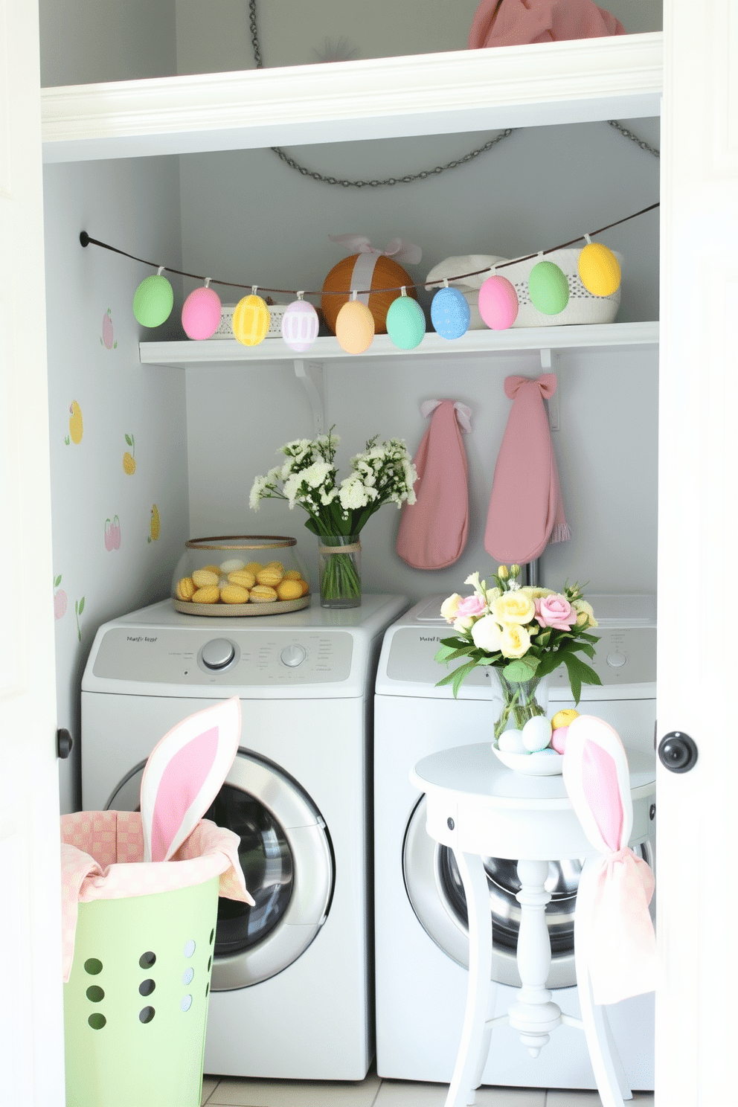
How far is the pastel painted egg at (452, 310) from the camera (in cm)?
204.7
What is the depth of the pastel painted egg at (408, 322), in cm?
209.8
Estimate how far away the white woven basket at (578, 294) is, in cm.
243.6
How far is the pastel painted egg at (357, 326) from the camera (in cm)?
205.7
